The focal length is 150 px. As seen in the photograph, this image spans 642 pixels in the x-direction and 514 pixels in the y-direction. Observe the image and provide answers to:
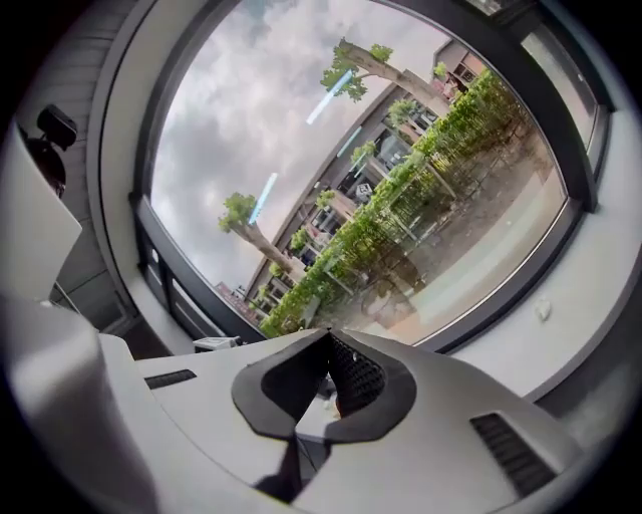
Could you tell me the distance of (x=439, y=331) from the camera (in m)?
0.442

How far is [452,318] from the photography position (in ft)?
1.418

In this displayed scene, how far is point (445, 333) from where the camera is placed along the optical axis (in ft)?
1.357
